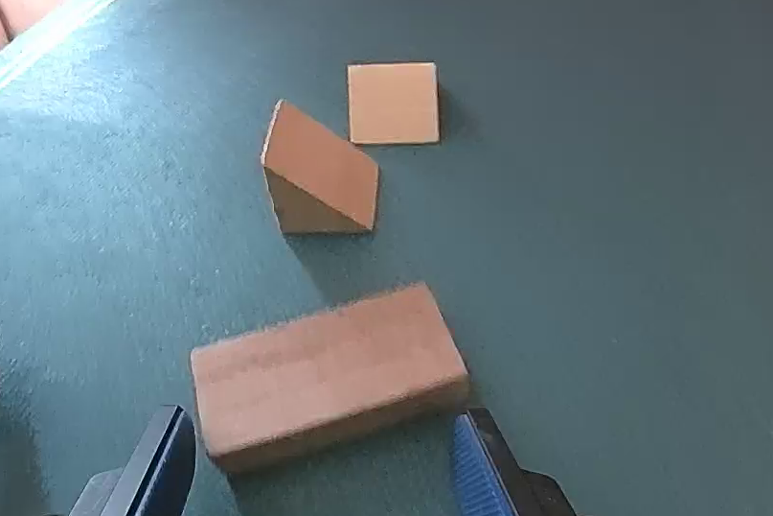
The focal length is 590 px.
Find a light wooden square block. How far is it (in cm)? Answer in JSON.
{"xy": [394, 101], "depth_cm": 19.1}
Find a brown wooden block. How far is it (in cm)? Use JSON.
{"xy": [325, 378], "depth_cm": 12.6}
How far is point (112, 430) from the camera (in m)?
0.141
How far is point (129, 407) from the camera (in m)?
0.145
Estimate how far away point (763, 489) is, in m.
0.101
